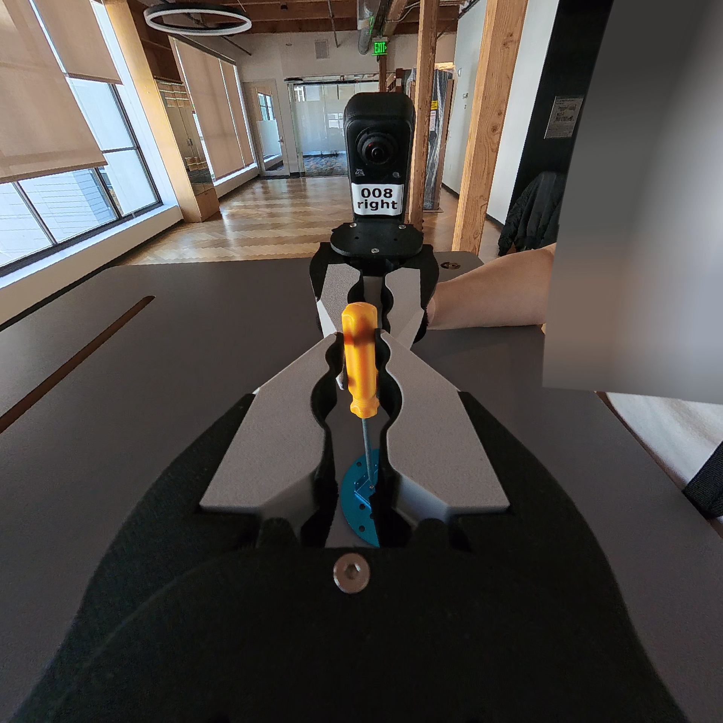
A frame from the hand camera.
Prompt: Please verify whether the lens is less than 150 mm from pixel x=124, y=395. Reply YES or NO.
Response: NO

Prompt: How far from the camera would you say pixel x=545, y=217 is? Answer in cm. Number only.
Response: 243.9

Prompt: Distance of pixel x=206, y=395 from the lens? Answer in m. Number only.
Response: 0.323

